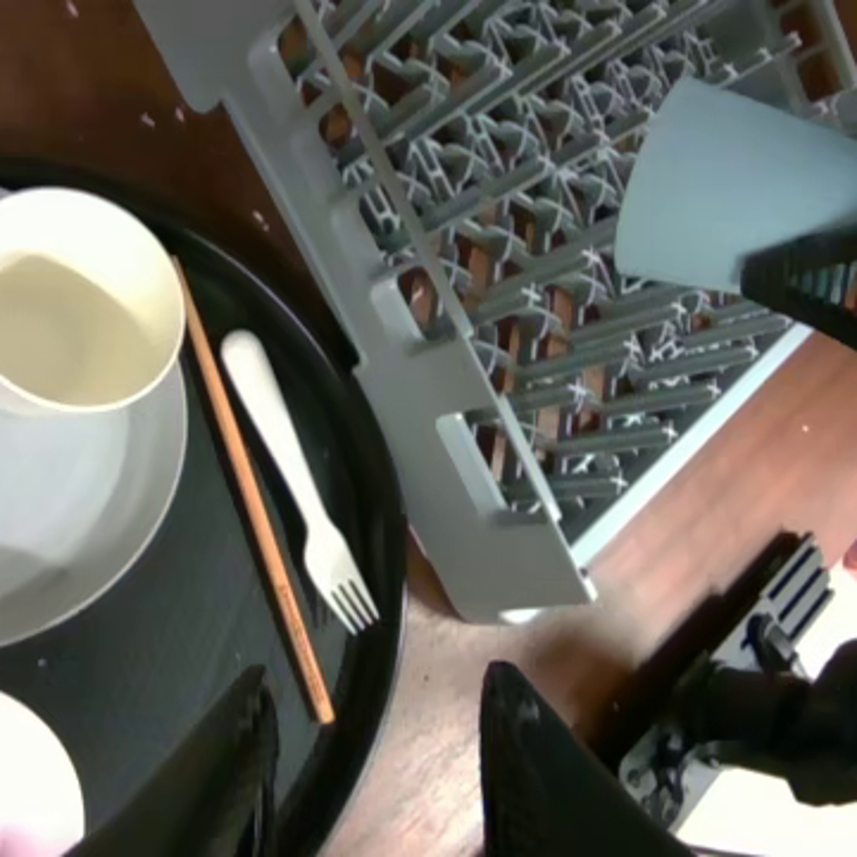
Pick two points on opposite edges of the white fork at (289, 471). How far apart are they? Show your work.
Actual size ≈ 16.3 cm
Edges: (230, 333), (359, 630)
Size in the image = sqrt((359 - 230)^2 + (630 - 333)^2) = 324 px
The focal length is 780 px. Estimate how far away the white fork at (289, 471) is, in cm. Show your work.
Distance from the camera = focal length * actual size / size in the image = 780 * 16.3 / 324 = 39.2 cm
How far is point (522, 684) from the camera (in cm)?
8.5
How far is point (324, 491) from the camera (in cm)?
40.2
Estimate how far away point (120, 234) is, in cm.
27.7
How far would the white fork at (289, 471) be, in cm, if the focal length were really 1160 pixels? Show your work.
Distance from the camera = focal length * actual size / size in the image = 1160 * 16.3 / 324 = 58.4 cm
